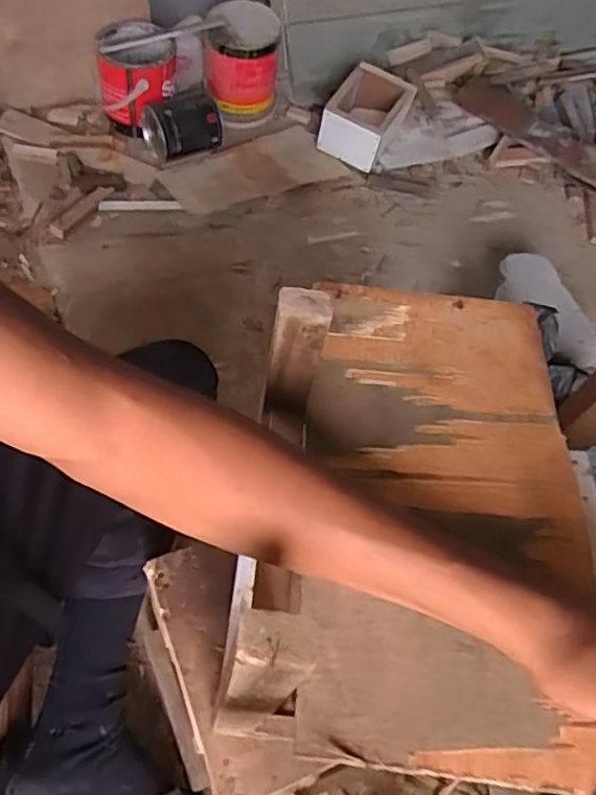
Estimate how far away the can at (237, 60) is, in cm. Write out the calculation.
Endpoints: (245, 0), (235, 120)
Physical size ≈ 24.7 cm
Size in the image = √((245 − 235)² + (120 − 0)²) = 120 px
Focal length ≈ 650 px
Depth = focal length × physical size ÷ size in the image = 650 × 24.7 ÷ 120 = 133.8 cm
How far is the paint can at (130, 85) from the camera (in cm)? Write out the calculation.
Endpoints: (135, 19), (135, 136)
Physical size ≈ 22.8 cm
Size in the image = 136 − 19 = 117 px
Depth = focal length × physical size ÷ size in the image = 650 × 22.8 ÷ 117 = 126.7 cm
